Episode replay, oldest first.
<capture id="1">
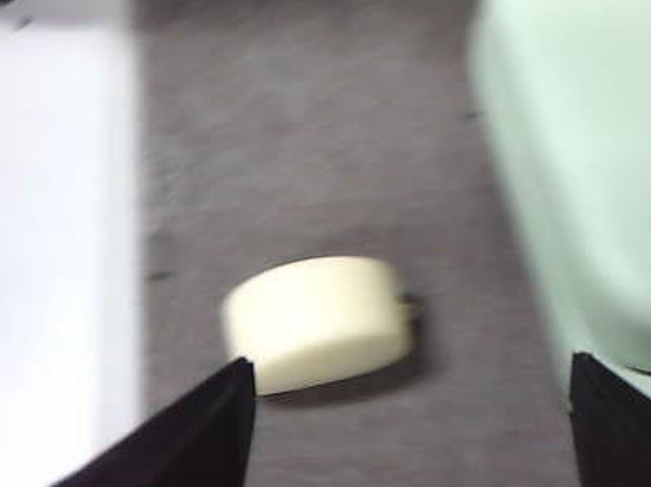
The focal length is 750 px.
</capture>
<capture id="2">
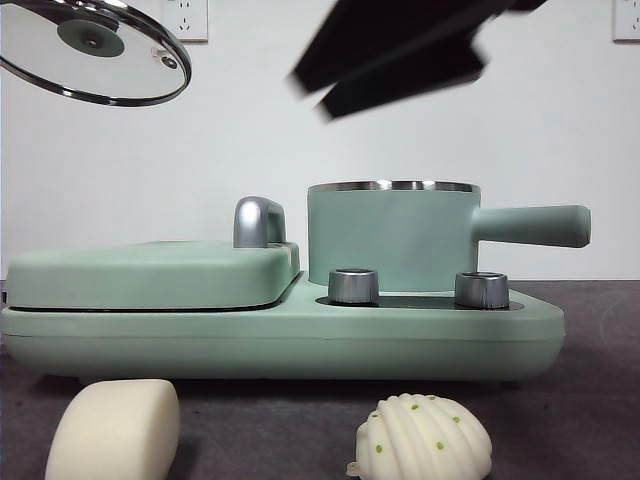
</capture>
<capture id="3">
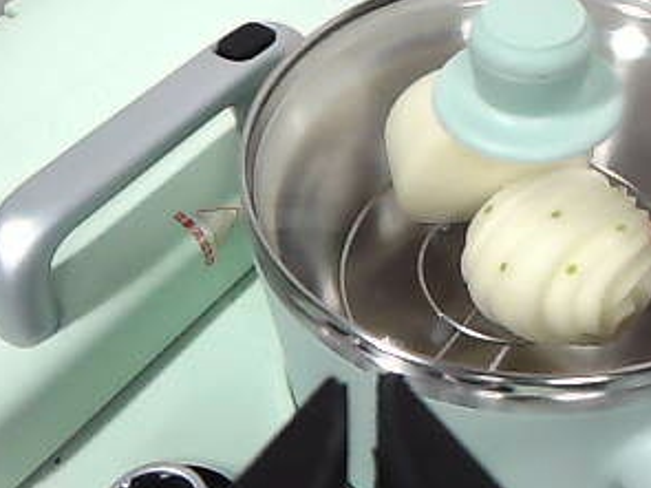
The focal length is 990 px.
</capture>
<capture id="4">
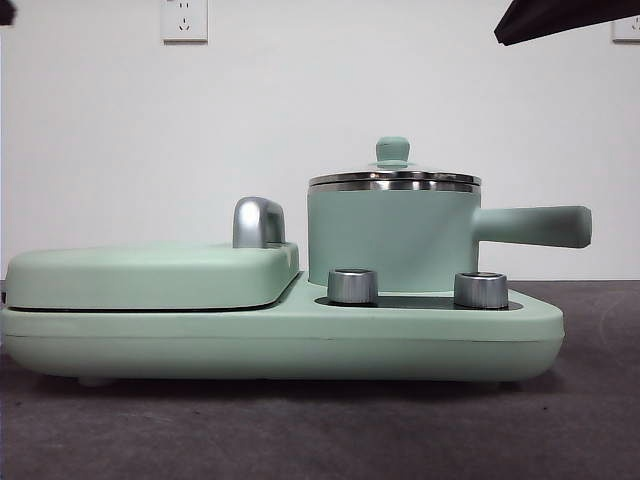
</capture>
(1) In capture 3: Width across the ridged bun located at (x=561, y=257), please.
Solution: about 54 mm
